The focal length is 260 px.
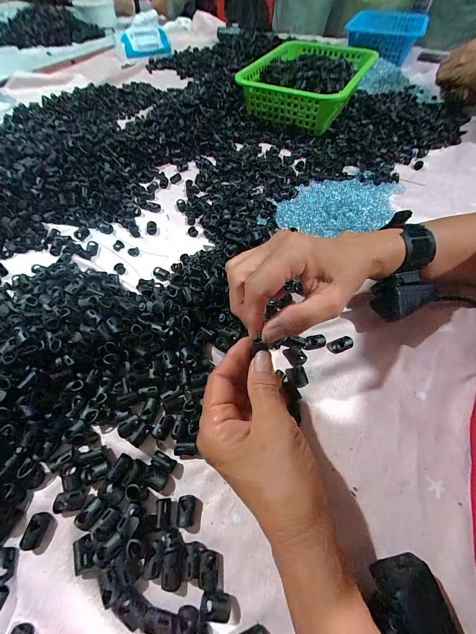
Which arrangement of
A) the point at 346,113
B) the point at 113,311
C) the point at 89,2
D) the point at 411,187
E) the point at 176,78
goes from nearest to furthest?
the point at 113,311 < the point at 411,187 < the point at 346,113 < the point at 176,78 < the point at 89,2

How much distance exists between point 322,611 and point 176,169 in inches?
21.72

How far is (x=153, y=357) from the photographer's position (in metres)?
0.252

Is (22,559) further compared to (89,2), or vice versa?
(89,2)

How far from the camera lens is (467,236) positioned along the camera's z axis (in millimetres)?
264

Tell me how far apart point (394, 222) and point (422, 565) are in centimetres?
27.9

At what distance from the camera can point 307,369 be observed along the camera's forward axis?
0.266m

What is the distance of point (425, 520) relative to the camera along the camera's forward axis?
19.7 centimetres

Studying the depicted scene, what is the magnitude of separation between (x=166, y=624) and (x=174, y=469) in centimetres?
8.6

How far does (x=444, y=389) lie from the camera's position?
0.249m

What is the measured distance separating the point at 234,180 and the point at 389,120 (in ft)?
1.104

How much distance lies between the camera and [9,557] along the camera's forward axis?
7.06 inches

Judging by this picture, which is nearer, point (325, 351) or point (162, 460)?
point (162, 460)

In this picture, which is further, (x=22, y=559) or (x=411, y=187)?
(x=411, y=187)

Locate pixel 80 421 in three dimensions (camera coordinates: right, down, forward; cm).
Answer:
(-14.1, 9.4, 22.9)

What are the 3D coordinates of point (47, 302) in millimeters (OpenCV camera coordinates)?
(-210, -17, 283)

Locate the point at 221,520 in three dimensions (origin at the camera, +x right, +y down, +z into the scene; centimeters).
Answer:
(-1.3, 15.7, 19.7)

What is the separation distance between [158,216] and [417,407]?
40.7 cm

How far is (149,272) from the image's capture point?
13.08 inches

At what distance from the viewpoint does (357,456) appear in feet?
0.729

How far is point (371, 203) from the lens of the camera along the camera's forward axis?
14.92 inches

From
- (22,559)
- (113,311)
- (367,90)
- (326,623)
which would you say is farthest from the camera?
(367,90)

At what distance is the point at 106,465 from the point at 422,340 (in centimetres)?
33.1
